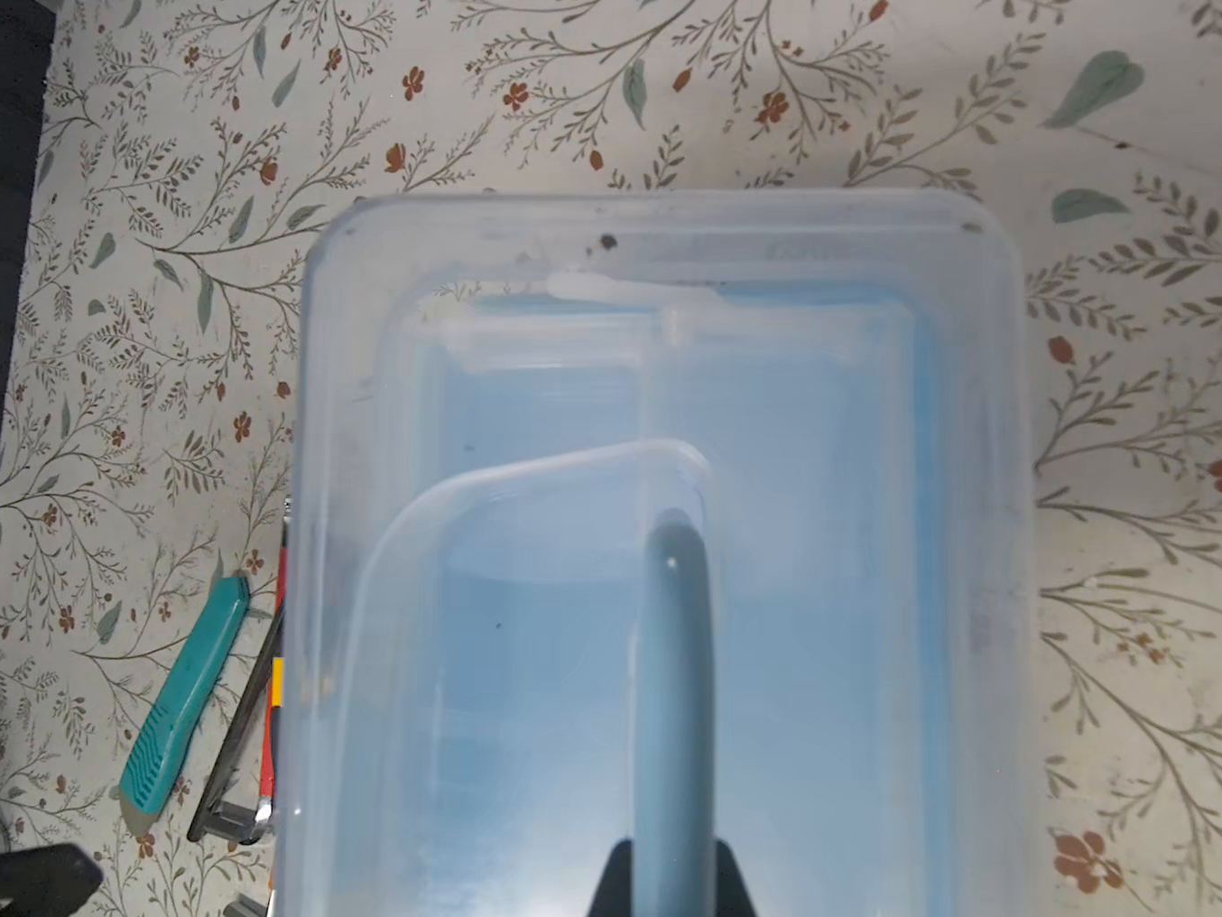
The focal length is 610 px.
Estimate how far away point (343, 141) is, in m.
0.355
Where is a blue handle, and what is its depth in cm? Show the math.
Pixel: (161, 746)
Edges: (134, 810), (233, 576)
Apparent size = √((233 − 134)² + (810 − 576)²) = 254 px
Actual size ≈ 14.5 cm
Distance = focal length × actual size / apparent size = 610 × 14.5 / 254 = 34.8 cm
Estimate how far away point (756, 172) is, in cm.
25.9
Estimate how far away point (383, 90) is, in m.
0.345
